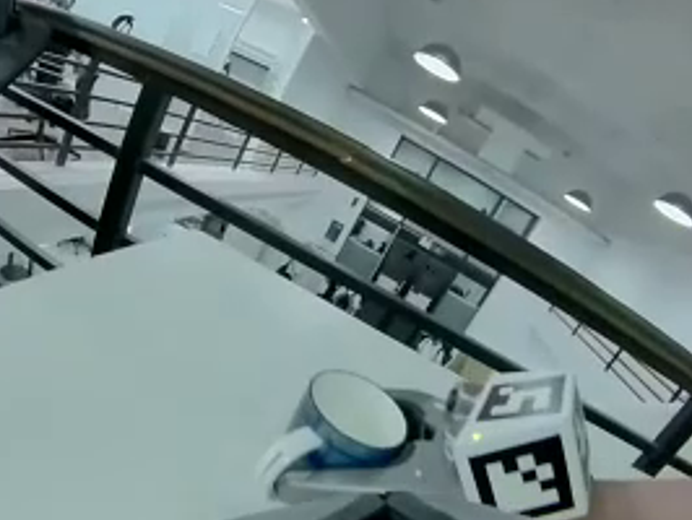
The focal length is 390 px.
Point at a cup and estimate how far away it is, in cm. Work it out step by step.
Pixel: (347, 422)
Edge pixels: (318, 375), (337, 467)
Size in the image = √((337 - 318)² + (467 - 375)²) = 94 px
Physical size ≈ 6.4 cm
Distance from the camera = focal length · physical size / size in the image = 390 · 6.4 / 94 = 26.6 cm
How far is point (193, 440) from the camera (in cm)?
28.0
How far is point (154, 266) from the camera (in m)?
0.451
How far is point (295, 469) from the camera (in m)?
0.242
